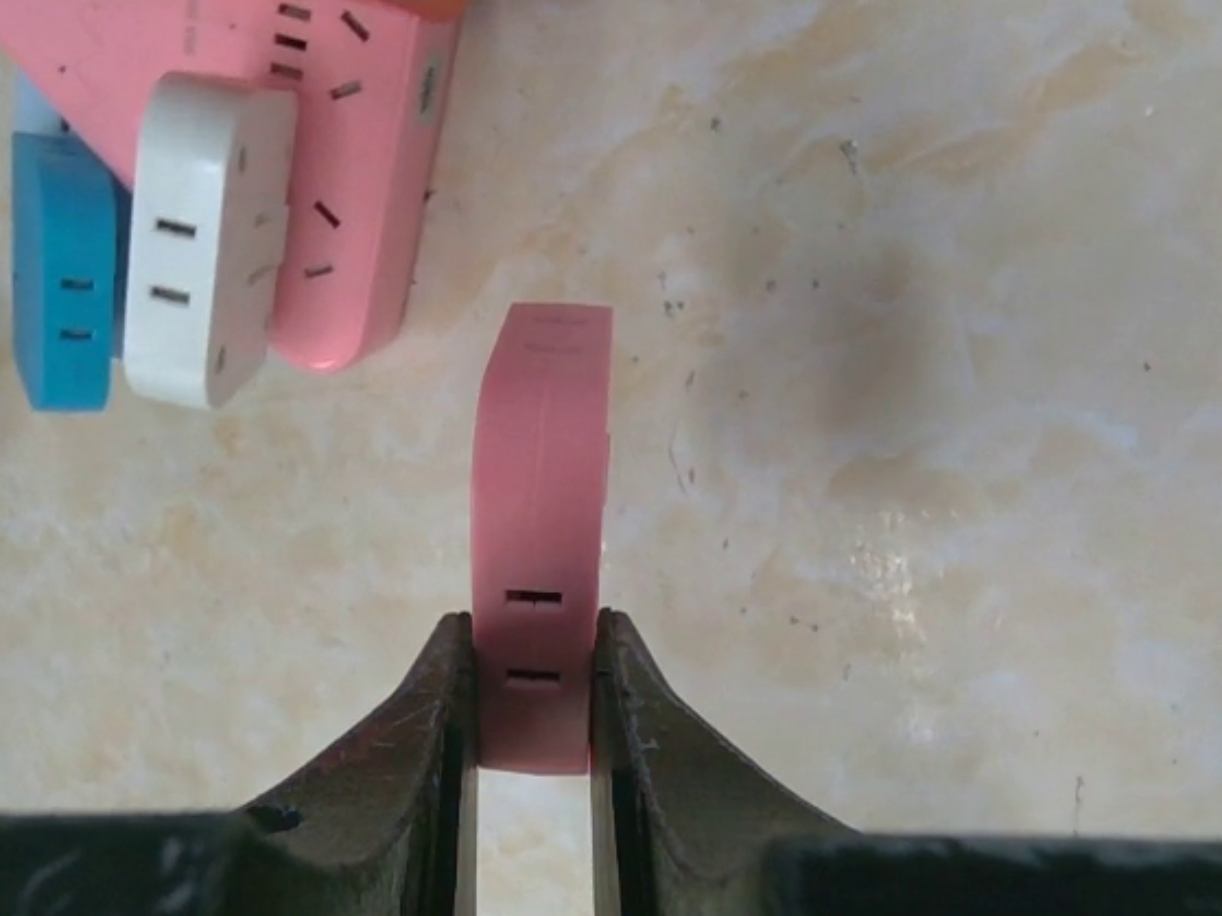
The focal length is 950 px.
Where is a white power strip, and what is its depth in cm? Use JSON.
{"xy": [217, 125], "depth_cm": 16.8}
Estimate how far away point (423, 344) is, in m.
0.261
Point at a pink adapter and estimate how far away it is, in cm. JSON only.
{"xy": [538, 447], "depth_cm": 11.5}
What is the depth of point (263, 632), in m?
0.323
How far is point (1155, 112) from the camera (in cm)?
17.2
